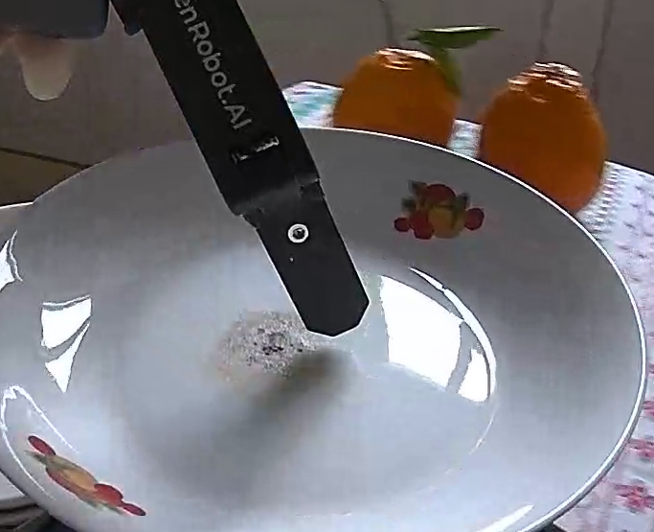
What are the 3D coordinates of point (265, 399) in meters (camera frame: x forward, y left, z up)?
(0.168, 0.015, -0.032)

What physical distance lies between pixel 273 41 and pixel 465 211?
1.040 m

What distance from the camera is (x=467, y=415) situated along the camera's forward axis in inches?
6.50

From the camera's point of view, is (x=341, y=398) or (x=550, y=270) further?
(x=550, y=270)

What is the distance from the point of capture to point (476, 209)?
0.697 feet

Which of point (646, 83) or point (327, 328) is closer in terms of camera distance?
point (327, 328)

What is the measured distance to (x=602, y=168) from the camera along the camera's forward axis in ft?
1.305

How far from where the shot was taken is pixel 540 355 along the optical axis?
173 mm

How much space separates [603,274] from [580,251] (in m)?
0.012

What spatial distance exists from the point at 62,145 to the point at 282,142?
1497 millimetres

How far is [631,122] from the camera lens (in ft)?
3.256

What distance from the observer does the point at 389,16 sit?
1.074 meters

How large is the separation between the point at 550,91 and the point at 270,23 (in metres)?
0.866

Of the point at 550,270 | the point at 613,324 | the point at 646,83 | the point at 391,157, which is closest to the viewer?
the point at 613,324

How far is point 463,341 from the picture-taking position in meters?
0.187

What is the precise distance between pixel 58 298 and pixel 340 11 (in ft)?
3.349

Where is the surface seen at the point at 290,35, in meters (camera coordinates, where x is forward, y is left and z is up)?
(1.158, 0.059, 0.388)

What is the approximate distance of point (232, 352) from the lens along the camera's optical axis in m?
0.181

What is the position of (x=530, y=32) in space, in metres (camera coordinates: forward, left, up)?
(0.993, -0.301, 0.351)

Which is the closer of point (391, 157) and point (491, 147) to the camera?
point (391, 157)

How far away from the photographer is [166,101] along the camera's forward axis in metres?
1.326

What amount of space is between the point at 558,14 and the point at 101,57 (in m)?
0.869

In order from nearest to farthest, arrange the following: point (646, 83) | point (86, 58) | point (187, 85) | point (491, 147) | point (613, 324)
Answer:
point (187, 85), point (613, 324), point (491, 147), point (646, 83), point (86, 58)
